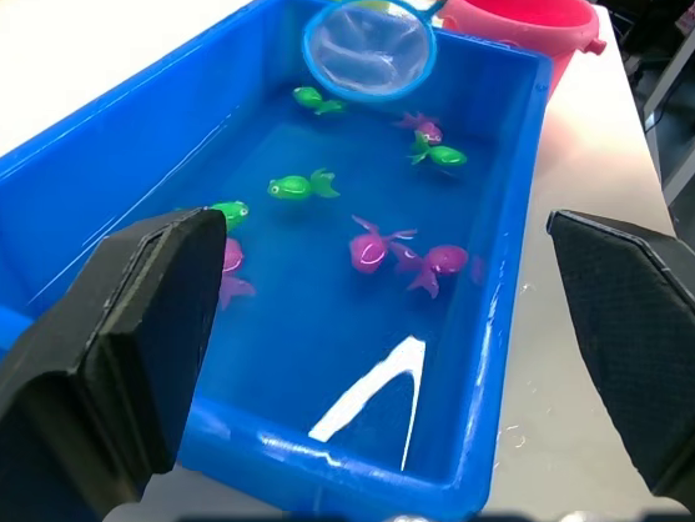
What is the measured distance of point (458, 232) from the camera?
26.9 centimetres

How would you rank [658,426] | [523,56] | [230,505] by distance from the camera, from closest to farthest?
[658,426] < [230,505] < [523,56]

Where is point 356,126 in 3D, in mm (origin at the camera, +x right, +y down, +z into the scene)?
(6, -93, 335)

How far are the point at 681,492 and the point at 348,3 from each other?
0.294m

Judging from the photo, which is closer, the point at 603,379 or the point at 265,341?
the point at 603,379

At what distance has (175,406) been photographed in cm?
7.2

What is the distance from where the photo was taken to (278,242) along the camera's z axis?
0.839ft

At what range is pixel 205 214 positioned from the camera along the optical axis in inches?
3.42

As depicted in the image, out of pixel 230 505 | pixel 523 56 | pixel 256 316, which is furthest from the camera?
pixel 523 56

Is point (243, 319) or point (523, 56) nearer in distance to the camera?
point (243, 319)

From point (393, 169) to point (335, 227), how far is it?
0.221ft

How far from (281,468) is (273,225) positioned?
158mm

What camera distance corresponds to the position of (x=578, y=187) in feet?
1.136

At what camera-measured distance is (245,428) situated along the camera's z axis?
0.128 meters

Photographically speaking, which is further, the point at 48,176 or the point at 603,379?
the point at 48,176

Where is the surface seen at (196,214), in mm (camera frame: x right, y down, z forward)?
(-26, -8, 84)

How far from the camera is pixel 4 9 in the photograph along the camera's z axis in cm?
45.9

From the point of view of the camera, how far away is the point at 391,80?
28.8cm

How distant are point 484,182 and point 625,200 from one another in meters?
0.124

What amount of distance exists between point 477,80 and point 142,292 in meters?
0.282

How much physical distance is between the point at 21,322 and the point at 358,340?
0.127m

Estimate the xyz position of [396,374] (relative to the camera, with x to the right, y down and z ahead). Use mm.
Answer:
(21, 48, 211)

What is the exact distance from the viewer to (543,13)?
37.0cm
